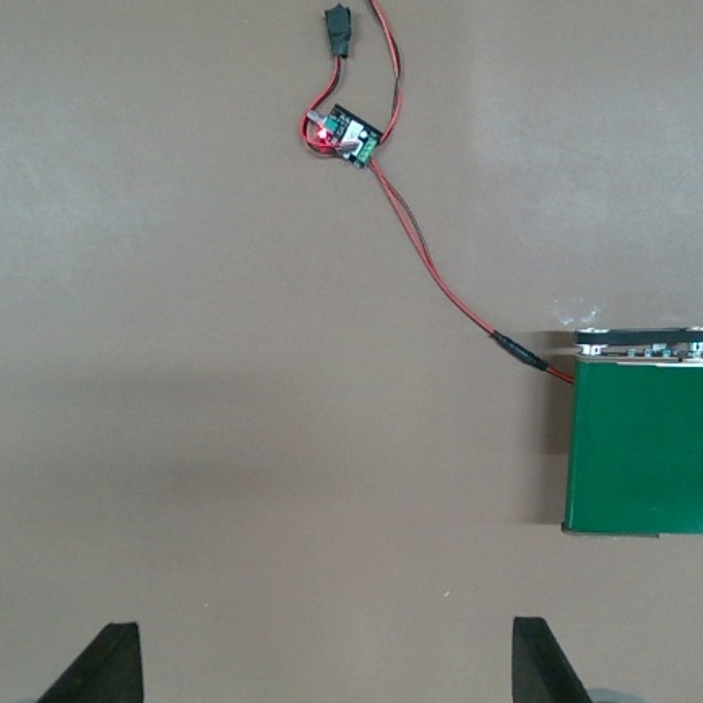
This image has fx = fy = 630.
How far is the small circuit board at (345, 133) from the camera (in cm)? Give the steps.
Physical size ≈ 4.7 cm
Opposite edges: (325, 121), (372, 151)
Size in the image = √((372 - 325)² + (151 - 121)²) = 56 px
Depth = focal length × physical size / size in the image = 630 × 4.7 / 56 = 52.9 cm
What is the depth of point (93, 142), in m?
0.56
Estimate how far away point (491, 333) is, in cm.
58.0
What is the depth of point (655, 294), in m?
0.57
